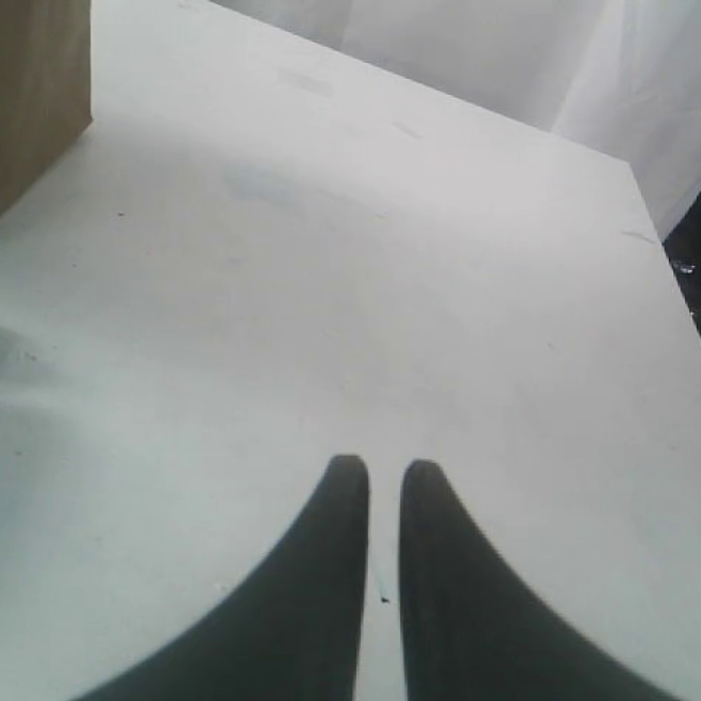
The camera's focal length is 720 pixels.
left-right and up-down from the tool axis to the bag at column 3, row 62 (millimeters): left 165 and up 67
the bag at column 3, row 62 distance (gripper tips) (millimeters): 299
